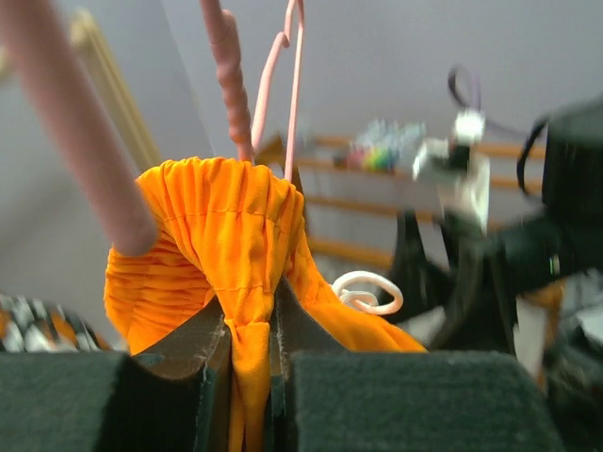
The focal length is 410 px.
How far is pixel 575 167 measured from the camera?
0.896 ft

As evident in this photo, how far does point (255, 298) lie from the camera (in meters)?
0.10

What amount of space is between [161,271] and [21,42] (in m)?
0.07

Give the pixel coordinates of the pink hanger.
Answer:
(228,71)

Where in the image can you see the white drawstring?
(366,291)

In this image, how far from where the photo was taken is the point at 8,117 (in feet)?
1.96

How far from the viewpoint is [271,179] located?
113 millimetres

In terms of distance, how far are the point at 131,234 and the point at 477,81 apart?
2.268 ft

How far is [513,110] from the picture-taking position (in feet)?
2.19

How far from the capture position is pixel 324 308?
0.14m

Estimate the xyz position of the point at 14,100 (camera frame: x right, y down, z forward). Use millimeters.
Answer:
(-445, -195, 602)

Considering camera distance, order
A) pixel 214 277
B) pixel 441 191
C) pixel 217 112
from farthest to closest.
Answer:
pixel 217 112 → pixel 441 191 → pixel 214 277

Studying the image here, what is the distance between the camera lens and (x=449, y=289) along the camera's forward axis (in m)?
0.35

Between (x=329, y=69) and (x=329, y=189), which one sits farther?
(x=329, y=189)

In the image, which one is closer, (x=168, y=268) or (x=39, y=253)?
(x=168, y=268)

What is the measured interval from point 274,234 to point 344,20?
694 millimetres

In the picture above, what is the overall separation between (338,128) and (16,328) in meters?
0.67

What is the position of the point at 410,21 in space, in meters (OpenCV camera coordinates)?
(0.172, -0.325, 0.657)

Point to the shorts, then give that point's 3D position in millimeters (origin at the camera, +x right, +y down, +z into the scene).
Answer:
(252, 254), at (-13, 7, 104)

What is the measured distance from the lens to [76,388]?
0.102 feet
